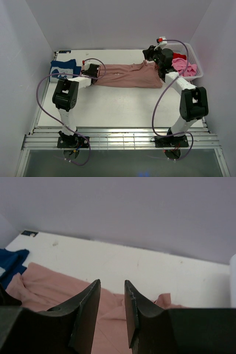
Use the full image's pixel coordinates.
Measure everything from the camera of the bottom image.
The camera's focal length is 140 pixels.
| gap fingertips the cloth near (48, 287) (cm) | 41.9 |
